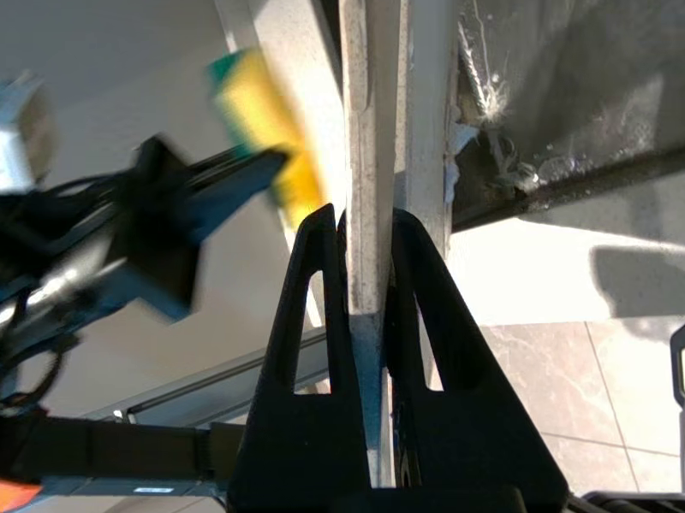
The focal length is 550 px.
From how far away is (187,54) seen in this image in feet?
2.694

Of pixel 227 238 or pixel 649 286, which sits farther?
pixel 227 238

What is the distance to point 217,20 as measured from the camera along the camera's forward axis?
85.5 centimetres

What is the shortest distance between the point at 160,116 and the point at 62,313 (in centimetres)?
55.2

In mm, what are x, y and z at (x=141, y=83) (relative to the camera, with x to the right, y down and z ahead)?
(-292, -252, 775)

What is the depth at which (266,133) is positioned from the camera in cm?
26.5

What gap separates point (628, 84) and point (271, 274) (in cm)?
53.9

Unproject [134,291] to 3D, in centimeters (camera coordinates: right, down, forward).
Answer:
(-10.8, 1.8, 28.1)

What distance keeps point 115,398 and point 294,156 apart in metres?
0.556

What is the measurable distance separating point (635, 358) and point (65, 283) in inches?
56.23

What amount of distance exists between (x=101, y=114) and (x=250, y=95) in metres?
0.576

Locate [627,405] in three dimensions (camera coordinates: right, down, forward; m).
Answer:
(0.715, 0.376, 1.443)

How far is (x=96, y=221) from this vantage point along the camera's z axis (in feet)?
0.942

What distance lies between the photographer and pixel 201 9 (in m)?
0.841

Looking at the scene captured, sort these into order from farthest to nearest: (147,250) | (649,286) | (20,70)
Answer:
(20,70) > (649,286) > (147,250)

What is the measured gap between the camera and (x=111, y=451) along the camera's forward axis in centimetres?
47.0

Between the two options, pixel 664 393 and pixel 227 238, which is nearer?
pixel 227 238

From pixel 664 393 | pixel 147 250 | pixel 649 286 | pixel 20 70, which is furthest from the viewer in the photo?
pixel 664 393

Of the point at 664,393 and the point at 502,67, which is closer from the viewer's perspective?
the point at 502,67

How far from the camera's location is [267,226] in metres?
0.873

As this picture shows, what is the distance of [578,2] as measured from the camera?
59.3cm

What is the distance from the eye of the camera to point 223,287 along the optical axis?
0.814 metres

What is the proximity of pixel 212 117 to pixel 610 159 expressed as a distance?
0.550 meters
